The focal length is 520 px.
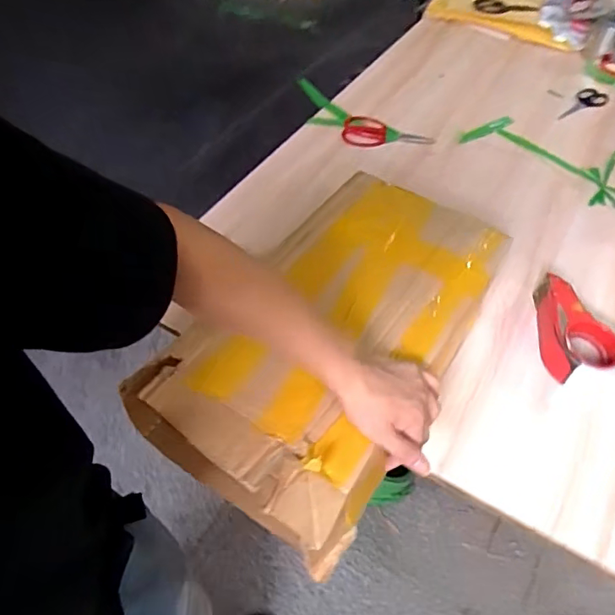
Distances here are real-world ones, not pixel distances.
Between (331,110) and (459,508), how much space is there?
1.04m

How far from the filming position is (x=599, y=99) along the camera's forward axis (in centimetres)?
113.8

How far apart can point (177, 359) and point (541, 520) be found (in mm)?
464

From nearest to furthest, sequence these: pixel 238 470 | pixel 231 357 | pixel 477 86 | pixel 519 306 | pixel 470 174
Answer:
pixel 238 470 → pixel 231 357 → pixel 519 306 → pixel 470 174 → pixel 477 86

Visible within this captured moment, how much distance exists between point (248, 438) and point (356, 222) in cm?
34.6

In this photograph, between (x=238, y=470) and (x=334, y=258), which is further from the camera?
(x=334, y=258)

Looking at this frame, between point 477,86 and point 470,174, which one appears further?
point 477,86

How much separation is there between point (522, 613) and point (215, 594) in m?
0.72

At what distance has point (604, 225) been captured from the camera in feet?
3.02

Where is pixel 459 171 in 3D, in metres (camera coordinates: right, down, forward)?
(0.303, -0.271, 1.034)

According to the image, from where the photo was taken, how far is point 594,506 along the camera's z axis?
0.61m

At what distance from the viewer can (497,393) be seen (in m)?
0.72

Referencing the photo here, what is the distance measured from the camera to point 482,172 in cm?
102.6

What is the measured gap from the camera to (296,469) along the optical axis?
0.52 meters

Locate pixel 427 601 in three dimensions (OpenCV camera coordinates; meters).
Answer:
(0.284, 0.698, 1.238)

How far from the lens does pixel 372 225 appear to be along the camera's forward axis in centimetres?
73.2

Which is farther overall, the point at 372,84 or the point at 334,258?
the point at 372,84

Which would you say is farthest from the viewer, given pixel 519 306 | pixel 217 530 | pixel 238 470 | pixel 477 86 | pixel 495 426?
pixel 217 530

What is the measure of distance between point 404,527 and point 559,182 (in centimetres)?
91.0

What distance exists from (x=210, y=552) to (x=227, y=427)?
36.32 inches

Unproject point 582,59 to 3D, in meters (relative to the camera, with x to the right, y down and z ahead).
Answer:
(0.667, -0.601, 1.263)

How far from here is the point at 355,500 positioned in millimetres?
575

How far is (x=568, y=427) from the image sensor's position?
0.69m
